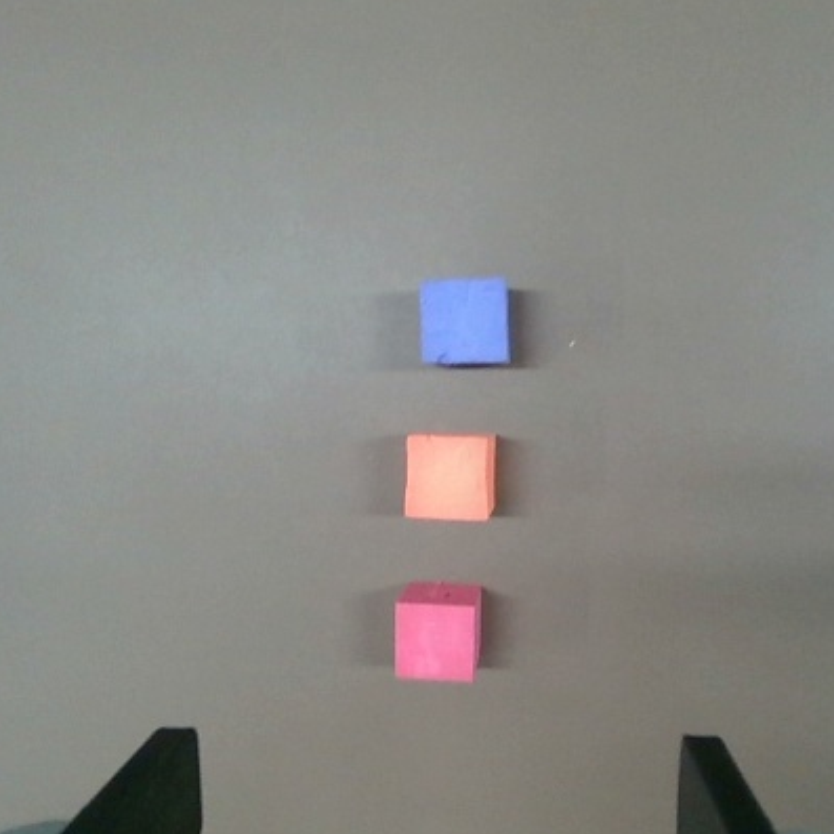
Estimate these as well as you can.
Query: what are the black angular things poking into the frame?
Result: They're the fingers of the gripper.
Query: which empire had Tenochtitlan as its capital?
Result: The Aztec Empire
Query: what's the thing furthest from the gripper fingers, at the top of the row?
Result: It's a blue block.
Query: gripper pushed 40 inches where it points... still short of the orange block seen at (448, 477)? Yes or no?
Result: no
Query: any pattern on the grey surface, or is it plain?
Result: The grey surface is plain, with no printed pattern.
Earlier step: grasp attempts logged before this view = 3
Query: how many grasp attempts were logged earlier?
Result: 3 grasp attempts were logged.
